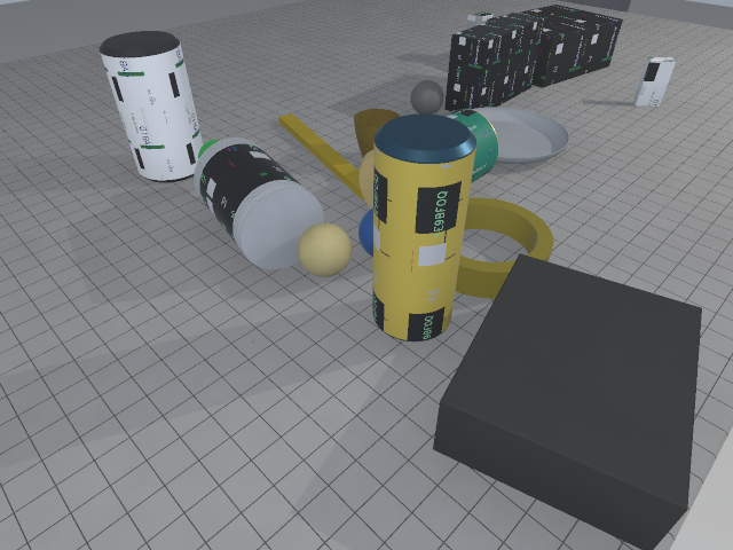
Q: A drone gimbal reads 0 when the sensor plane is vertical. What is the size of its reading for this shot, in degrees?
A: 40°
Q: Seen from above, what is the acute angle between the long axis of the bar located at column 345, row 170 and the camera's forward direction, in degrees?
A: 30°
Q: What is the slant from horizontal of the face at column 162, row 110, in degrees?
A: 90°
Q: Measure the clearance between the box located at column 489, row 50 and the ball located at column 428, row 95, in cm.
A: 0.8 cm
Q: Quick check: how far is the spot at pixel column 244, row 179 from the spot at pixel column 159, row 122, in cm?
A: 14.3 cm
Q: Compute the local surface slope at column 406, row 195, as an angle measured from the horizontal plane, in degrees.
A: 90°
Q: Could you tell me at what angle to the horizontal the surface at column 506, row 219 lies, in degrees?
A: 90°
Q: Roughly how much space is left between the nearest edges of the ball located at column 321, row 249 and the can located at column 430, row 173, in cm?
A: 3.3 cm
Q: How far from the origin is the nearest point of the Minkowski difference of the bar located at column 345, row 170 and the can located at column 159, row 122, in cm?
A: 10.2 cm
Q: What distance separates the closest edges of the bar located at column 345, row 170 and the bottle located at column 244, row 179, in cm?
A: 6.9 cm
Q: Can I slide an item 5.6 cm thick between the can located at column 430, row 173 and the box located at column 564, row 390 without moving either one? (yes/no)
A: no
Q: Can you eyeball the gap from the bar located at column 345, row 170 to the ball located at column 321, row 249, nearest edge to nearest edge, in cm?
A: 8.6 cm
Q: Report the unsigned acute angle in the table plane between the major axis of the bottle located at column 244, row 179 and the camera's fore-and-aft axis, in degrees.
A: 33°
